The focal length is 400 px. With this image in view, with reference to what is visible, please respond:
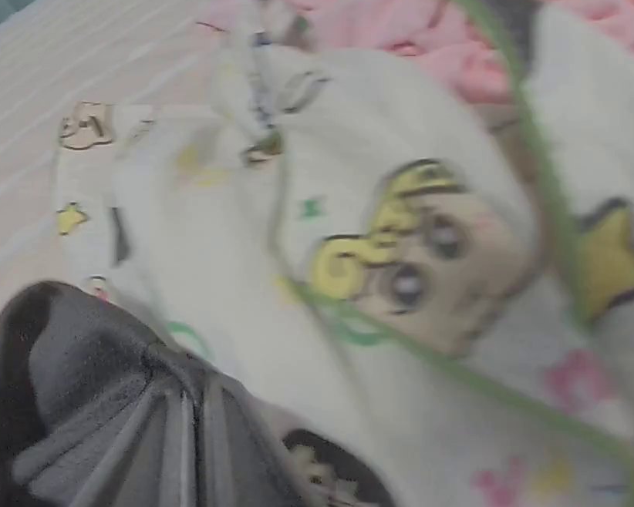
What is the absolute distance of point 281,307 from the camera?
0.083 metres

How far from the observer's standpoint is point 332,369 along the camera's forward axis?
79mm

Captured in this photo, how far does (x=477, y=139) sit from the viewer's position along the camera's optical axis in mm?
71

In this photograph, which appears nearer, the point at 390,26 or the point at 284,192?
the point at 284,192

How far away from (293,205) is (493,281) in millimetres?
52

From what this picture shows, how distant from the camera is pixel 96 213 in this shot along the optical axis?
18.0 cm

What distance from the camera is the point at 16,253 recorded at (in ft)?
0.687

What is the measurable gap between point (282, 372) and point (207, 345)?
0.018m

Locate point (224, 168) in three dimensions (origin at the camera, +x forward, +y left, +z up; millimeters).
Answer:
(106, 25, 23)

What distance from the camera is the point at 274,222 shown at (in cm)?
9.8

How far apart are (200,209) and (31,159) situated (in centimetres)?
27.1

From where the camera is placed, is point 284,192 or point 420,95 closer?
point 420,95

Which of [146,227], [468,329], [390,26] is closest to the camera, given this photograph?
[468,329]

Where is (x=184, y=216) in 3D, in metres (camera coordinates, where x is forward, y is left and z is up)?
(0.093, 0.032, 0.008)

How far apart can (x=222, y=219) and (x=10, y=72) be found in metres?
0.560

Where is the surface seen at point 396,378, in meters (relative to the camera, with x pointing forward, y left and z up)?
(0.080, -0.016, -0.024)

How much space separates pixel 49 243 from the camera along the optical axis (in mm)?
208

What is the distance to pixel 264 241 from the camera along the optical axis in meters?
0.092

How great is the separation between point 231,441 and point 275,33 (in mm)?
106

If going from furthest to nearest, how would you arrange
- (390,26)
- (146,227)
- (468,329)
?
1. (390,26)
2. (146,227)
3. (468,329)

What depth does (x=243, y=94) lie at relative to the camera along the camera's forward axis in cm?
12.7

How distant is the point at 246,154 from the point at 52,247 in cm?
16.5
